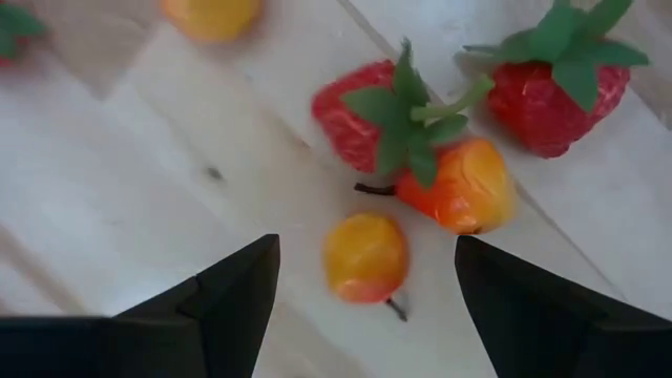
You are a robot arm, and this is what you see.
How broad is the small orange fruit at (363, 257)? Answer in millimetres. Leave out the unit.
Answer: 27
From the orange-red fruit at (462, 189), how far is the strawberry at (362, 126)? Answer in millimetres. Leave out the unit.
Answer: 33
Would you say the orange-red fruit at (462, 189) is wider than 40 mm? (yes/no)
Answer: no
